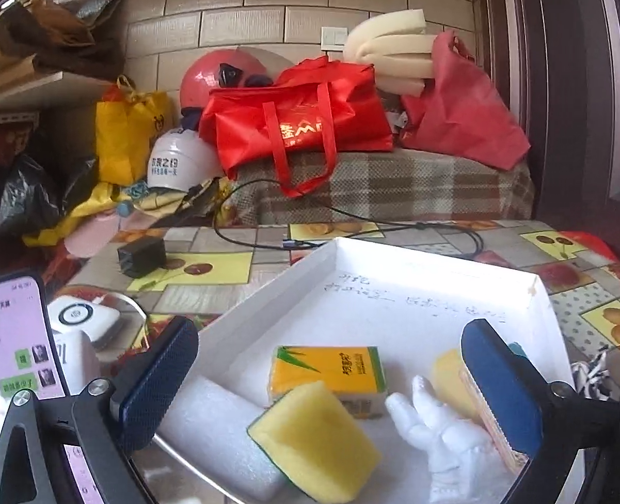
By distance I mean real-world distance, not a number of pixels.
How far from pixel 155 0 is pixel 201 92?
526 millimetres

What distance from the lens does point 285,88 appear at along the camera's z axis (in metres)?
0.592

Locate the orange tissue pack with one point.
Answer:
[329, 374]

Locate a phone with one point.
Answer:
(3, 341)

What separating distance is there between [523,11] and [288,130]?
0.770 m

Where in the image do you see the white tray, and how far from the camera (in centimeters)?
(436,269), 32.8 centimeters

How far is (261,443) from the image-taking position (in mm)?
120

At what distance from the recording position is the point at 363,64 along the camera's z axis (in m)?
0.612

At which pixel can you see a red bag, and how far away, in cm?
(297,124), 59.7 cm

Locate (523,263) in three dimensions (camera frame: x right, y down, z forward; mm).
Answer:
(320, 21, 402)

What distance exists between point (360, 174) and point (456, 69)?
0.335 metres

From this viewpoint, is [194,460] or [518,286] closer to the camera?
[194,460]

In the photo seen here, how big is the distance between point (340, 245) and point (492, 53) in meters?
0.841

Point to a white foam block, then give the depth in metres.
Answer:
(218, 434), 0.155 metres

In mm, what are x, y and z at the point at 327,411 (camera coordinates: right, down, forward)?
(7, 75, 136)

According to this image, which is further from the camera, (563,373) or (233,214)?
(233,214)

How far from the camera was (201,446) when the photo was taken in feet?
0.477

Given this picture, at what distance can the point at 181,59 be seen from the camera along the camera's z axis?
2.661 feet

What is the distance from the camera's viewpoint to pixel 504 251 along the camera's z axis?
1.458ft

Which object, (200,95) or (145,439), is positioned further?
(200,95)

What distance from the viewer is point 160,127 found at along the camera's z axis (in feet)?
2.409

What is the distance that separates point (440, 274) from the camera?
0.327m
